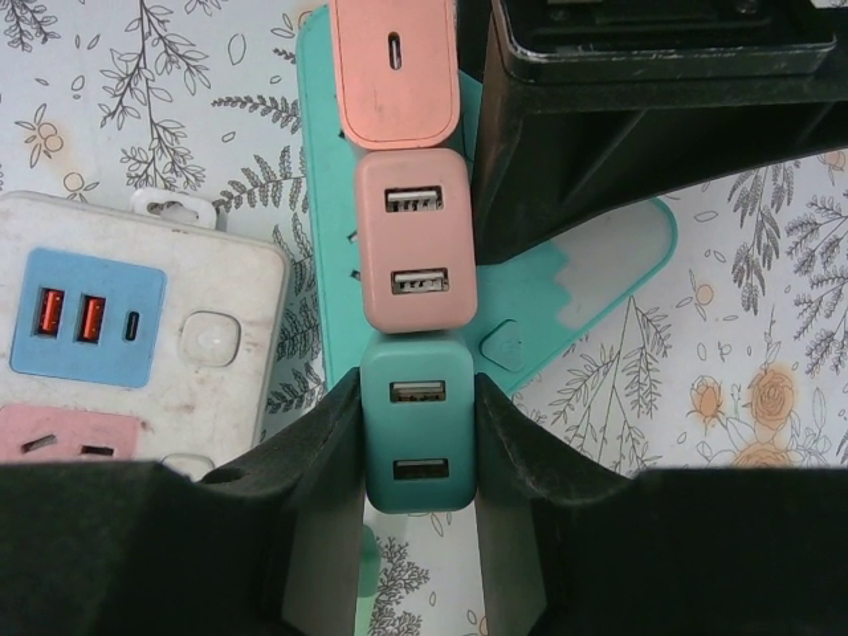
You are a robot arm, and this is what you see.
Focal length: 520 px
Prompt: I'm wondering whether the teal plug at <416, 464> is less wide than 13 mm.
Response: Nope

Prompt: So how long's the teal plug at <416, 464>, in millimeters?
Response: The estimated length of the teal plug at <416, 464> is 41 mm.

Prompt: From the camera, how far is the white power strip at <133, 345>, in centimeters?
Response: The camera sees the white power strip at <133, 345> at a depth of 14.4 cm.

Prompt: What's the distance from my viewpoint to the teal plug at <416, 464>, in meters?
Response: The camera is separated from the teal plug at <416, 464> by 0.120 m.

